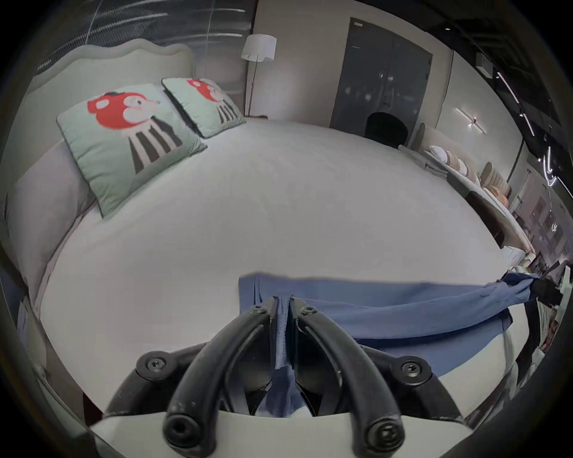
the surface at (221, 227)/the surface at (412, 104) farther from lens	the surface at (412, 104)
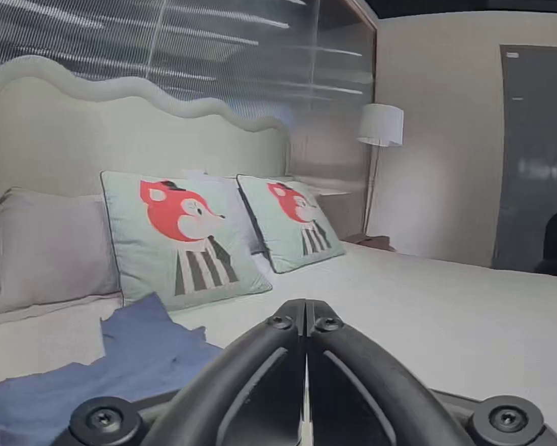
the surface at (74, 120)/the surface at (366, 44) farther from lens	the surface at (366, 44)
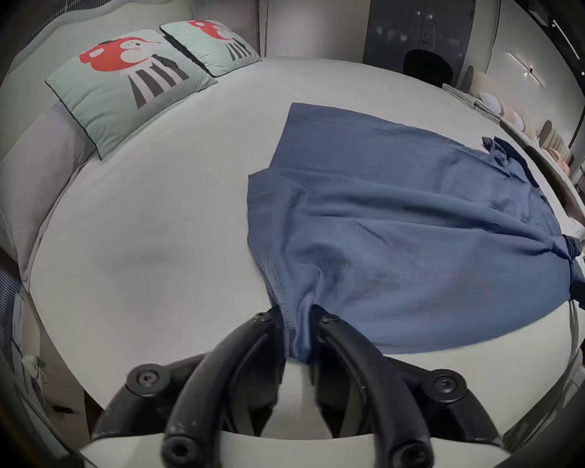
the surface at (171, 101)/the surface at (225, 249) farther from lens	the surface at (171, 101)
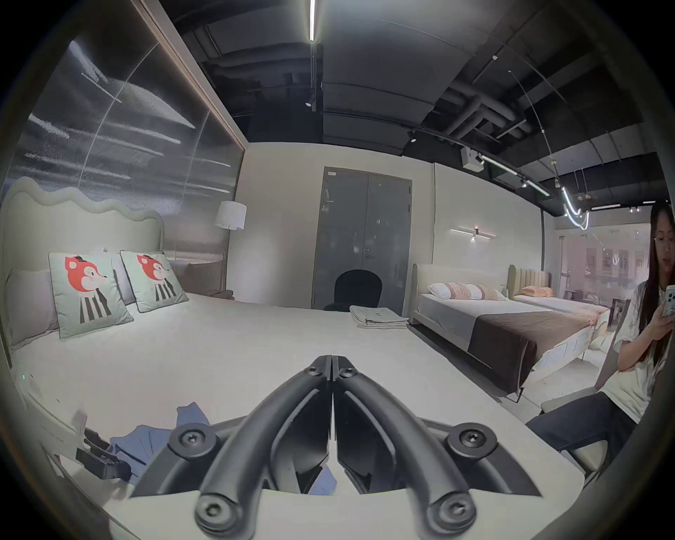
the surface at (368, 276)/the surface at (367, 326) farther from lens	the surface at (368, 276)
